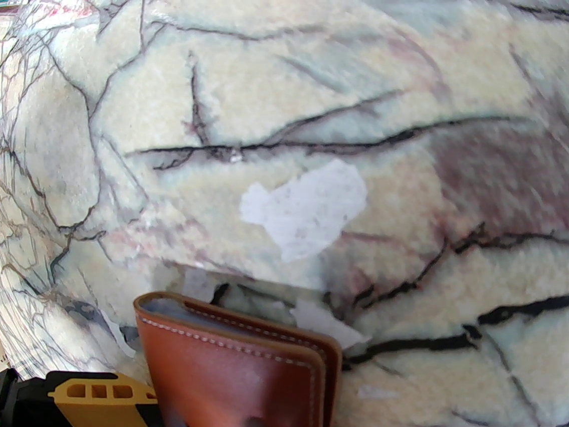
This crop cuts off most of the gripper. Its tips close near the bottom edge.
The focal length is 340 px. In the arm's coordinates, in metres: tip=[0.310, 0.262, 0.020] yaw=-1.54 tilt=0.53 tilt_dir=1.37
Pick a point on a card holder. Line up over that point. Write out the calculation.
Card holder: pixel (227, 373)
Where the gripper would land: (280, 421)
Error right in the picture ~ -0.019 m
Error up in the picture ~ 0.012 m
Picture right, in the arm's axes = (cos(yaw), sin(yaw)) = (cos(-1.54), sin(-1.54)) = (0.031, -1.000)
Picture up, in the arm's axes = (-sin(yaw), cos(yaw)) = (1.000, 0.031)
Move = error right * picture right + error up * picture up = -0.019 * (0.031, -1.000) + 0.012 * (1.000, 0.031) = (0.011, 0.019) m
Target = tip + move = (0.310, 0.262) + (0.011, 0.019) = (0.321, 0.281) m
Length of the move = sqrt(0.011**2 + 0.019**2) = 0.022 m
Lined up already (within 0.02 m)? 0.022 >= 0.02, so no
